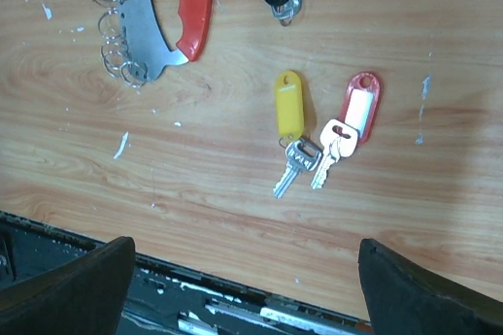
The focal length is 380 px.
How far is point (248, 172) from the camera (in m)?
0.302
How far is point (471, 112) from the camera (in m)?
0.222
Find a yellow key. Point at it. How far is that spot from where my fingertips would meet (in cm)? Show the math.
Where the fingertips would meet: at (244, 248), depth ≈ 14.9 cm
Yellow key: at (288, 89), depth ≈ 25.9 cm
Ahead = object depth − fingertip depth = 25.9 − 14.9 = 11.0 cm
Right of the fingertips ≈ 2.5 cm
Down from the fingertips ≈ -9.4 cm
Total distance = √(ahead² + right² + down²) = √(11.0² + 2.5² + (-9.4)²) = 14.7 cm
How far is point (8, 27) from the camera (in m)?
0.370
